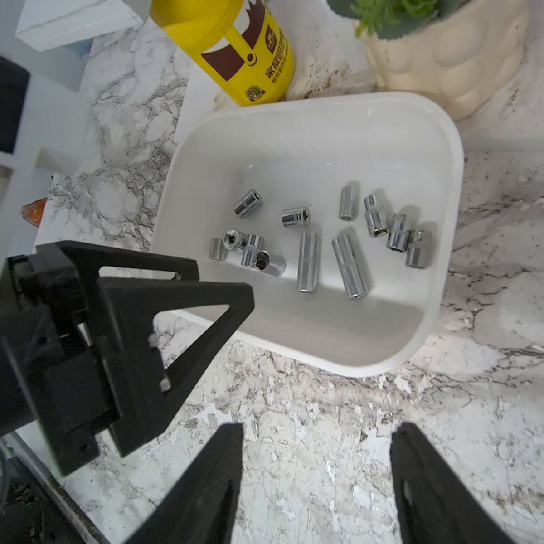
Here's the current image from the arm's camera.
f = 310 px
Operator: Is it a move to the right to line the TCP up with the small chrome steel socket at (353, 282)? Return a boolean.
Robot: true
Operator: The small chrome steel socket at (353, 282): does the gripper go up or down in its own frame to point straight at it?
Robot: down
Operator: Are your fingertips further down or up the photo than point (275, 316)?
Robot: down
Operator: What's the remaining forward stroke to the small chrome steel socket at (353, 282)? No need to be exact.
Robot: 15cm
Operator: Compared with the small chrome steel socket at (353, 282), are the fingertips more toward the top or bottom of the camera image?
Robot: bottom
